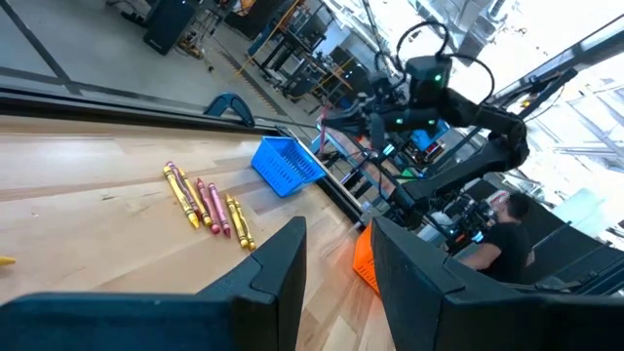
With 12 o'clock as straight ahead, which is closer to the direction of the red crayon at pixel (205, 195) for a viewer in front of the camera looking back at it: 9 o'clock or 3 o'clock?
3 o'clock
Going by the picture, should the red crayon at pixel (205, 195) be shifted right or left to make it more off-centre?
left
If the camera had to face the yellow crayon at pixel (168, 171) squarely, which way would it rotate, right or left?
left
